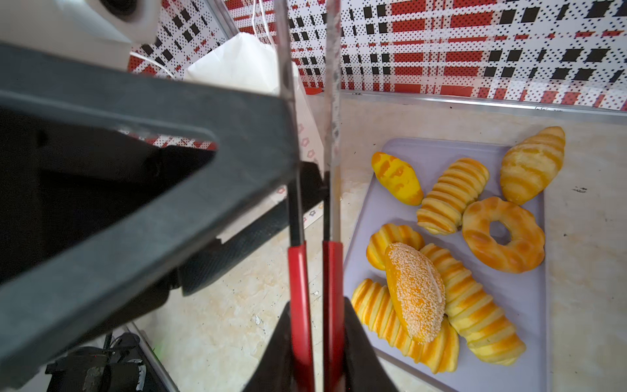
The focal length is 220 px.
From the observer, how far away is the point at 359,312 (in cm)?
31.9

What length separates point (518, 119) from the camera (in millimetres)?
427

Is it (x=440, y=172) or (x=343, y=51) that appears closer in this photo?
(x=440, y=172)

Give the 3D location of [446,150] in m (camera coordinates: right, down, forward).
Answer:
(0.258, -0.076, 0.439)

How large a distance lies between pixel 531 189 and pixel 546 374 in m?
0.22

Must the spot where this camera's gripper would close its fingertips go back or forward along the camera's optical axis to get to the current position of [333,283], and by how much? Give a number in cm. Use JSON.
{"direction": "back", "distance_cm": 2.6}

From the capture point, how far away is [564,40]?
1.222 feet

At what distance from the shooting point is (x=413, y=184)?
1.291 ft

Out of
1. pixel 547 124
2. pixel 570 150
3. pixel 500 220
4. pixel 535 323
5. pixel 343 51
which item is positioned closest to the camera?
pixel 535 323

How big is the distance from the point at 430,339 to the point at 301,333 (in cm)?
26.3

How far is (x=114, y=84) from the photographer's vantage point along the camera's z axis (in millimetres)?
42

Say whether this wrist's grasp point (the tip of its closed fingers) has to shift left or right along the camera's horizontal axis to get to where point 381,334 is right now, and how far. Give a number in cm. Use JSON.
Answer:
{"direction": "right", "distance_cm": 8.9}

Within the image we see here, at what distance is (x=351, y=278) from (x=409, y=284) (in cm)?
13.1

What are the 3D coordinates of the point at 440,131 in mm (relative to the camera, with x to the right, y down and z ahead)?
(262, -119, 470)

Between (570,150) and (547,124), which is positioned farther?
(547,124)

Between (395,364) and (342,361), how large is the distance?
31.6cm

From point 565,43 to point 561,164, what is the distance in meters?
0.22

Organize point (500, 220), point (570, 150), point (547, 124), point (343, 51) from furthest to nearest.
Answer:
1. point (343, 51)
2. point (547, 124)
3. point (570, 150)
4. point (500, 220)

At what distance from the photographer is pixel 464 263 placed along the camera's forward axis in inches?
13.22

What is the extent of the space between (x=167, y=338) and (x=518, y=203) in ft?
2.19

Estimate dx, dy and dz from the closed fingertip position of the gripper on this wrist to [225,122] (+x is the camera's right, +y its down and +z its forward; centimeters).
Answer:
(-1.8, -6.3, -5.0)

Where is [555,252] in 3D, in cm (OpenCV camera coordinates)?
(33.7, 8.1, 31.0)

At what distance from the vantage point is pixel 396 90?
609mm

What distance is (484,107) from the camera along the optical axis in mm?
476

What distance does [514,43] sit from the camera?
1.338 ft

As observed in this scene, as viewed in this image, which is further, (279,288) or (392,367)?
(279,288)

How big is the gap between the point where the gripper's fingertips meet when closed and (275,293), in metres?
0.35
